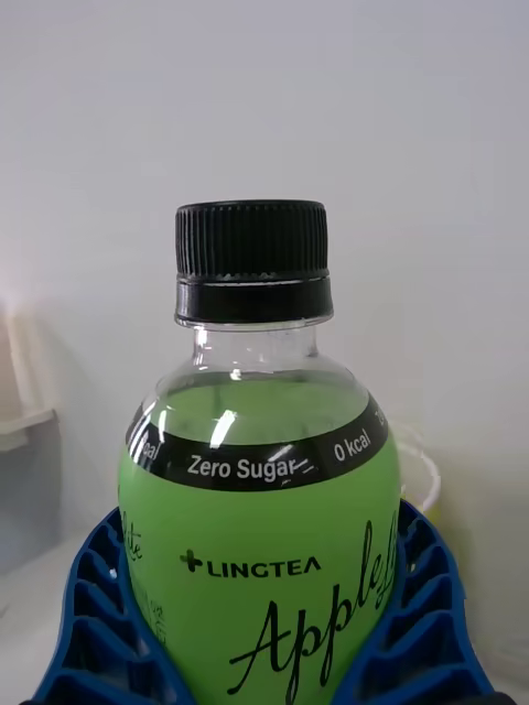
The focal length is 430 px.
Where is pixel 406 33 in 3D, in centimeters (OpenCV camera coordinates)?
(10.5, -23.6, 31.5)

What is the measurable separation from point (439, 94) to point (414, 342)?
187mm

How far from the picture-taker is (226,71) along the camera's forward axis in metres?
0.41

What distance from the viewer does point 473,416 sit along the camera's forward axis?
1.158 feet

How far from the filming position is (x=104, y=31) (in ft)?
1.62

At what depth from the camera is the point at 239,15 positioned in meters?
0.39

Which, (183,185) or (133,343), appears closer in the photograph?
(183,185)

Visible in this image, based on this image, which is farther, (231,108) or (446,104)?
(231,108)

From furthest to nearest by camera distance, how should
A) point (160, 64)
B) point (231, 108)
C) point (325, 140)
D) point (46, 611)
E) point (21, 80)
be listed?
point (46, 611) → point (21, 80) → point (160, 64) → point (231, 108) → point (325, 140)

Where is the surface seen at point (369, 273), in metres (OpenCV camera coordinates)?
(0.093, -0.070, 0.377)

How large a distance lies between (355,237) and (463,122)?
114 mm

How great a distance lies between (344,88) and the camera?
35.1 centimetres

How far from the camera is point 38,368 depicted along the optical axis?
0.82 metres

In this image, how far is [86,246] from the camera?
62.4cm

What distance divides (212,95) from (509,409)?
1.312 ft

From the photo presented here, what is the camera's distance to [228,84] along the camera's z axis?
1.363 ft

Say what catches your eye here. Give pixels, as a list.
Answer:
- green bottle [258, 518]

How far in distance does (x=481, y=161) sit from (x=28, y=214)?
66.5 cm
